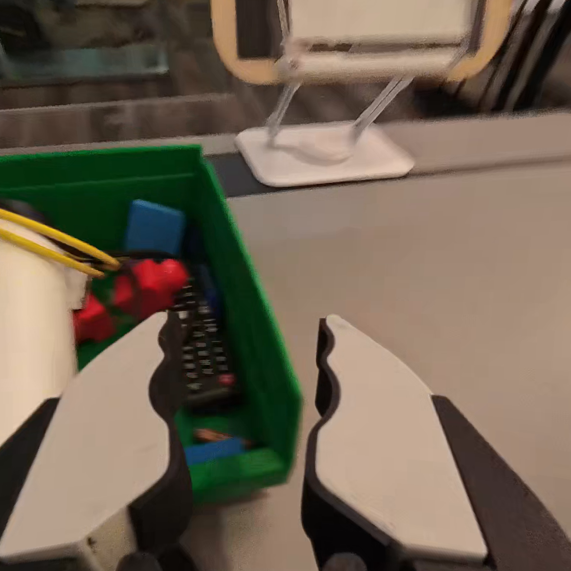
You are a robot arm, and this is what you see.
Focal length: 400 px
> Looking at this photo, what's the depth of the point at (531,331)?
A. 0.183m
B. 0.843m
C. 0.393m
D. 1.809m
C
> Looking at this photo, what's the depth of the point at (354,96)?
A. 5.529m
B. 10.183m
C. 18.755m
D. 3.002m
D
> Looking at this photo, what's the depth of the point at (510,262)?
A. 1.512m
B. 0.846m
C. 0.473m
C
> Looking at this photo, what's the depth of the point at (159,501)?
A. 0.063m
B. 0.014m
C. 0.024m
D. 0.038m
A
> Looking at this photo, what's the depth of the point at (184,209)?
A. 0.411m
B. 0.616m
A
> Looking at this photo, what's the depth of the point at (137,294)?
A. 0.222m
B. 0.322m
B
